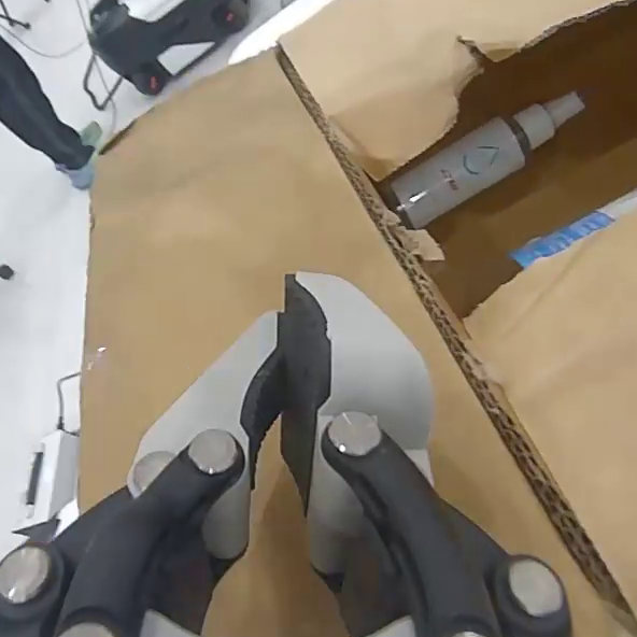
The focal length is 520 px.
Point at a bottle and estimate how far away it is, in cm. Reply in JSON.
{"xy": [494, 151], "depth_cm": 31.6}
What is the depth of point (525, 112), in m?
0.32
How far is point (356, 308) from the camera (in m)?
0.10
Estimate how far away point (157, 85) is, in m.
2.13
